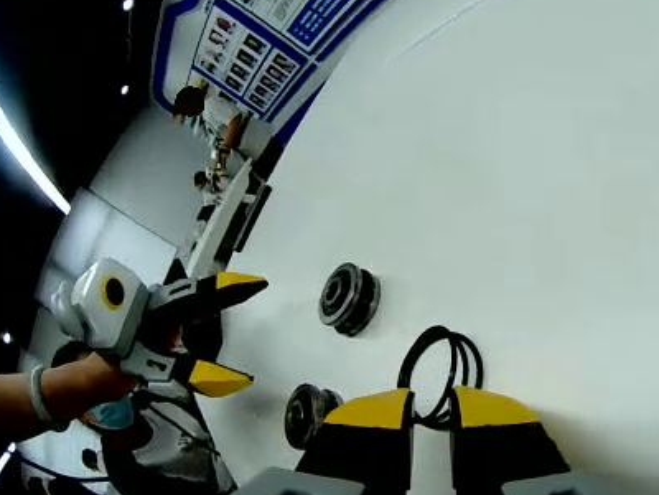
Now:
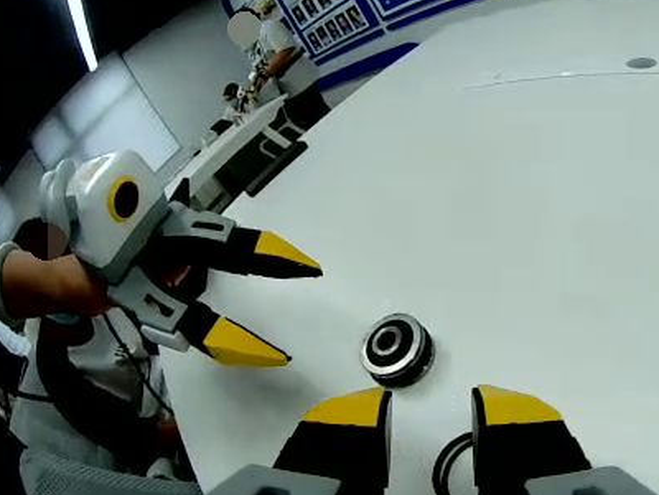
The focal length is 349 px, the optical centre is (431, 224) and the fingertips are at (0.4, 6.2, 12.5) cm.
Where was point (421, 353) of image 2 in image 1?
[360, 289]
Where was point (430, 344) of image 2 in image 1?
[372, 281]
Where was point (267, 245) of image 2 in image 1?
[223, 280]
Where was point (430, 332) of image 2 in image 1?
[371, 272]
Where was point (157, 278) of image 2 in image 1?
[158, 347]
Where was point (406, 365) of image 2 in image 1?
[349, 303]
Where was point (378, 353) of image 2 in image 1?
[328, 305]
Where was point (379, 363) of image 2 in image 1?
[331, 312]
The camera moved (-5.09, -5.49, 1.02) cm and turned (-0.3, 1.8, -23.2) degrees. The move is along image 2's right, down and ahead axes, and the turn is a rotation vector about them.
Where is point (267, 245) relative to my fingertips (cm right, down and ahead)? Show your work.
Same point in image 1: (223, 280)
Lens distortion: too large to triangulate
Estimated depth ≈ 20.9 cm
Right of the camera ≈ -10.6 cm
Down from the camera ≈ 1.3 cm
From the fingertips = (right, down, depth) − fingertips = (-10.6, 1.3, 20.9) − (0.4, 6.2, 12.5) = (-11.0, -4.9, 8.4) cm
Between the fingers? no
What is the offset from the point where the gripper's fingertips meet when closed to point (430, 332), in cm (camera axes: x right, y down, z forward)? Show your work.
Same point in image 1: (371, 272)
Lens distortion: small
Corrected for the turn = (371, 272) rotated by (0.3, -1.8, 23.2) degrees = (346, 241)
Parallax in y = 241 − 332 = -91 px
Pixels from centre = 241 − 224 = 17 px
Depth = (focal length × move down − pixels from centre × move ahead) / parallax = (349 × (-5.49) − 17 × 1.02) / (-91) = (-1916.01 − 17.34) / (-91) = -1933.35 / (-91) = 21.2 cm
Right of the camera ≈ 0.0 cm
Down from the camera ≈ 6.8 cm
From the fingertips = (right, down, depth) − fingertips = (0.0, 6.8, 21.2) − (0.4, 6.2, 12.5) = (-0.4, 0.6, 8.7) cm
Between the fingers? no
